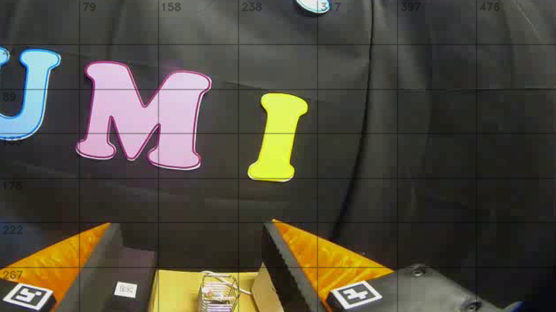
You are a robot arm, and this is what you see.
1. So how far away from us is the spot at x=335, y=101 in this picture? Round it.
97 centimetres
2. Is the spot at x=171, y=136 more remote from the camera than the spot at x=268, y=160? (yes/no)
no
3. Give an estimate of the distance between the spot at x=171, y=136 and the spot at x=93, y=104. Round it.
24 centimetres
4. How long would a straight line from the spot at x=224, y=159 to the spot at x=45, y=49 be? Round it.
64 centimetres
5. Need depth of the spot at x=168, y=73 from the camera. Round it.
72 centimetres
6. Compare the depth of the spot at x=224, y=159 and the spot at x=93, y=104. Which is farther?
the spot at x=224, y=159
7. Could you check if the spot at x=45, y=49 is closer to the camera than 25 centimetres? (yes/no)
no
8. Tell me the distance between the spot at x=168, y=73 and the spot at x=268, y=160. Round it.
41 centimetres
